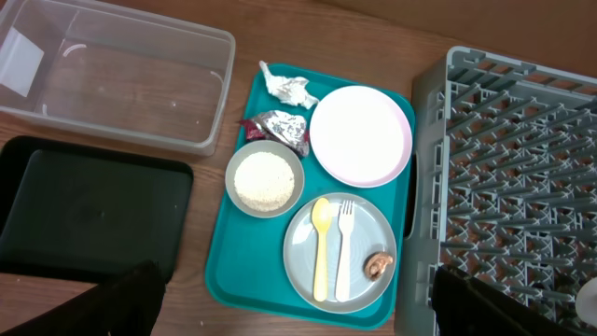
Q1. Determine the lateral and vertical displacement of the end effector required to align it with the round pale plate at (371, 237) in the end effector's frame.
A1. right by 121 mm, down by 255 mm

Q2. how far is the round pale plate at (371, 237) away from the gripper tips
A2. 439 mm

